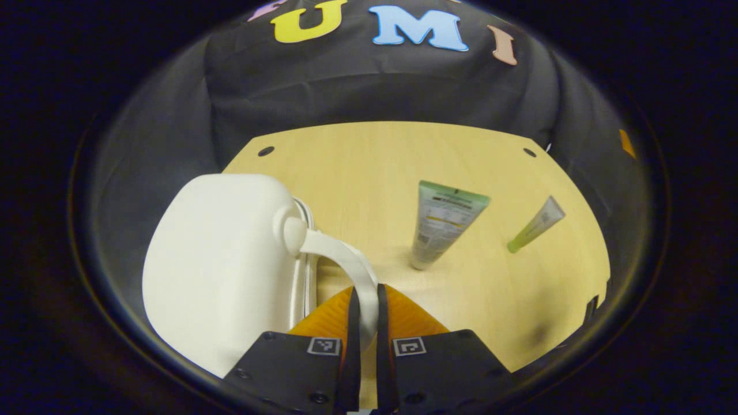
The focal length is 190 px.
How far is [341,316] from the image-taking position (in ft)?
0.323

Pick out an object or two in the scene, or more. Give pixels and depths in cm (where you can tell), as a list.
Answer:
- green-topped tube (441, 221)
- pale wooden table (369, 168): 43.1 cm

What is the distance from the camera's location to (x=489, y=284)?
0.770 feet

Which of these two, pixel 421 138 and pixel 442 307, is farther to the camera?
pixel 421 138

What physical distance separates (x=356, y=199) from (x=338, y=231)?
88 mm

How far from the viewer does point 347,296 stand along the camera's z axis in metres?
0.128

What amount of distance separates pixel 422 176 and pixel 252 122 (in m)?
0.975

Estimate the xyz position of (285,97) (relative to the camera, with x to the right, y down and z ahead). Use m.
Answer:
(-0.403, -0.627, 0.665)

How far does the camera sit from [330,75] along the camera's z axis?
58.9cm

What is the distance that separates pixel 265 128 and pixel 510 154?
44.53 inches

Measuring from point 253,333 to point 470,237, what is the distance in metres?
0.345

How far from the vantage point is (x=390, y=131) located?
55.7 centimetres

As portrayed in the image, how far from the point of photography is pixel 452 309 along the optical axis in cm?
21.9

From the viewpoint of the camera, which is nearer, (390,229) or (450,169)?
(390,229)

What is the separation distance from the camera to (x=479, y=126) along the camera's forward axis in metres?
0.696

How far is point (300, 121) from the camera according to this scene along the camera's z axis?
2.507ft

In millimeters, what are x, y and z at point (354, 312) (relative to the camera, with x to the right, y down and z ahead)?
(-9, 74, 103)

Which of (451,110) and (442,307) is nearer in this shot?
(442,307)
